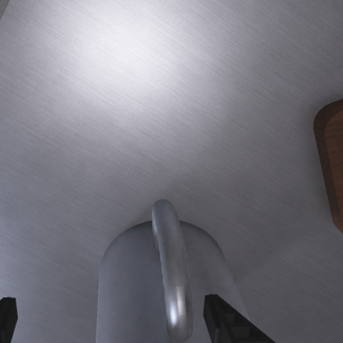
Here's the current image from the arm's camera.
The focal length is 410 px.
Input: What side-to-side motion aligns the claw with the mug? Tell me briefly.
Output: 1.5 cm right, approximately.
Input: 2 cm forward along the gripper axis — would that still leave it short of the mug? Return a boolean.
Output: true
